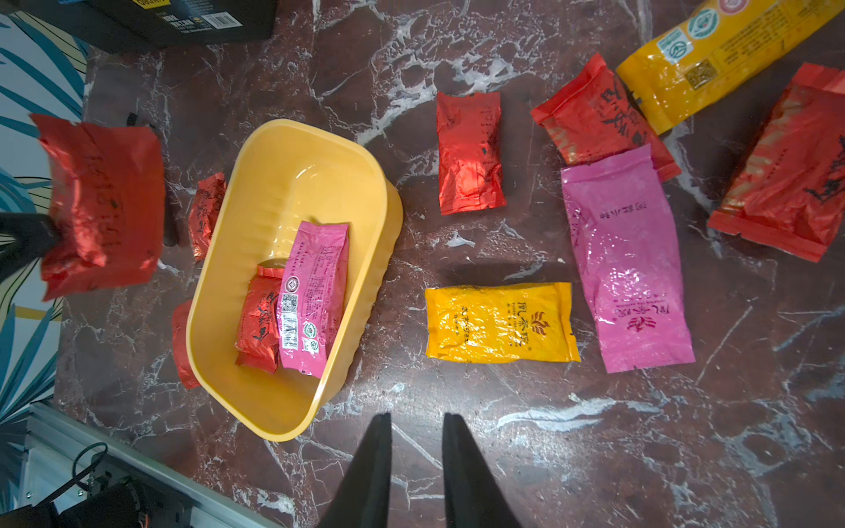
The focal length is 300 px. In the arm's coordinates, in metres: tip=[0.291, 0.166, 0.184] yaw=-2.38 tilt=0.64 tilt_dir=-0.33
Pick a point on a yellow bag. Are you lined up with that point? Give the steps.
Yellow bag: at (503, 323)
Spot straight below the gripper: (476, 348)
Offset right in the image ≈ 0.021 m
Offset up in the image ≈ 0.019 m
Image right, in the arm's axes = (cos(yaw), sin(yaw)) = (cos(-2.38), sin(-2.38)) = (-0.724, -0.690)
Image up, in the arm's axes = (-sin(yaw), cos(yaw)) = (0.690, -0.724)
Move = offset right × image right + offset up × image up = 0.021 × (-0.724, -0.690) + 0.019 × (0.690, -0.724) = (-0.002, -0.028) m
New position = tip + move = (0.291, 0.166) + (-0.002, -0.028) = (0.289, 0.138) m
Distance to move = √((-0.002)² + (-0.028)²) = 0.028 m
Lined up (within 0.02 m)? 0.028 ≥ 0.02, so no
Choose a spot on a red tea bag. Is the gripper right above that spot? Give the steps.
Red tea bag: at (594, 125)
Spot straight below the gripper: (476, 348)
Offset right in the image ≈ 0.085 m
Offset up in the image ≈ 0.148 m
Image right, in the arm's axes = (cos(yaw), sin(yaw)) = (cos(-2.38), sin(-2.38)) = (-0.724, -0.690)
Image up, in the arm's axes = (-sin(yaw), cos(yaw)) = (0.690, -0.724)
Move = offset right × image right + offset up × image up = 0.085 × (-0.724, -0.690) + 0.148 × (0.690, -0.724) = (0.041, -0.166) m
New position = tip + move = (0.291, 0.166) + (0.041, -0.166) = (0.332, 0.000) m
Distance to move = √(0.041² + (-0.166)²) = 0.171 m
Lined up (within 0.02 m)? 0.171 ≥ 0.02, so no
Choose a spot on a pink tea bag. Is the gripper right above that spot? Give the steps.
Pink tea bag: at (623, 233)
Spot straight below the gripper: (476, 348)
Offset right in the image ≈ 0.097 m
Offset up in the image ≈ 0.076 m
Image right, in the arm's axes = (cos(yaw), sin(yaw)) = (cos(-2.38), sin(-2.38)) = (-0.724, -0.690)
Image up, in the arm's axes = (-sin(yaw), cos(yaw)) = (0.690, -0.724)
Move = offset right × image right + offset up × image up = 0.097 × (-0.724, -0.690) + 0.076 × (0.690, -0.724) = (-0.018, -0.122) m
New position = tip + move = (0.291, 0.166) + (-0.018, -0.122) = (0.273, 0.044) m
Distance to move = √((-0.018)² + (-0.122)²) = 0.123 m
Lined up (within 0.02 m)? 0.123 ≥ 0.02, so no
